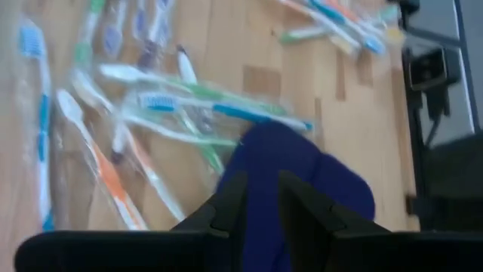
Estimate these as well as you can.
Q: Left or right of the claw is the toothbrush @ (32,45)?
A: For the toothbrush @ (32,45), it's left.
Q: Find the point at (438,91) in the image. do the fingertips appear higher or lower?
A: In the image, the fingertips appear lower than the point at (438,91).
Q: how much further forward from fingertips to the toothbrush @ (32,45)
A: It's 14.1 cm.
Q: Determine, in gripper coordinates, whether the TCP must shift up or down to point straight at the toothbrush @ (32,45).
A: Move up.
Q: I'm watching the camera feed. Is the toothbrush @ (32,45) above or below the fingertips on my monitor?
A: The toothbrush @ (32,45) appears above the fingertips in the frame.
